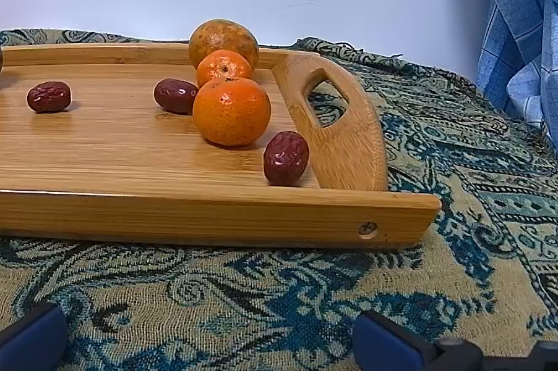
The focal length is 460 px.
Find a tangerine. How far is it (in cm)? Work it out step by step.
Location: (232, 110)
Edges: (192, 111), (270, 111)
Apparent span = 270 - 192 = 78 px
Real span ~ 4.1 cm
Distance = focal length * real span / apparent span = 460 * 4.1 / 78 = 24.2 cm
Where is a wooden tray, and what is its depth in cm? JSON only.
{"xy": [111, 166], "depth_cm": 22.3}
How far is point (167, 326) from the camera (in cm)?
15.4
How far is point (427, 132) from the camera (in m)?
0.313
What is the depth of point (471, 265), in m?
0.183
